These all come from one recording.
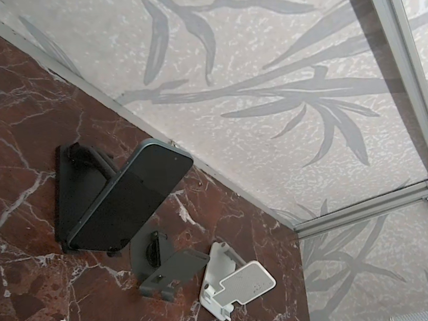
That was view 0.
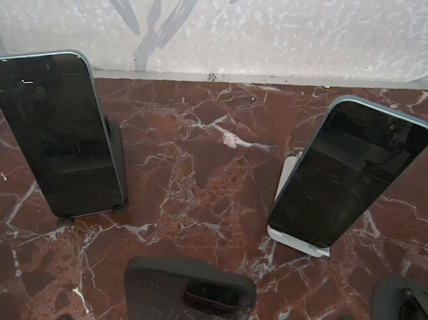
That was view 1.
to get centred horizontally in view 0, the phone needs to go right.
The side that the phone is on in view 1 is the right.
